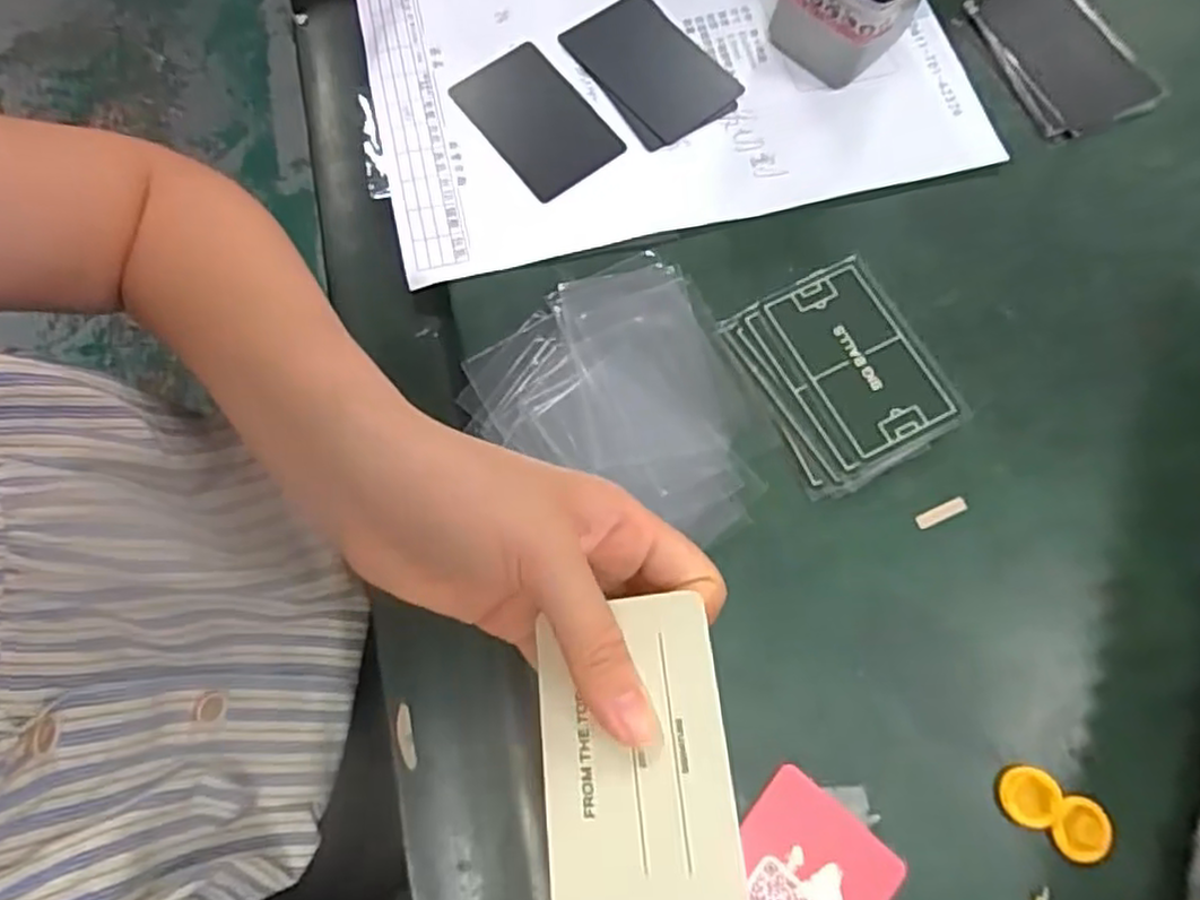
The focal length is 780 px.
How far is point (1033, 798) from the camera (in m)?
0.285
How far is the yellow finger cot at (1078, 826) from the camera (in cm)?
28.3
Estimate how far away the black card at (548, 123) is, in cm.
39.3
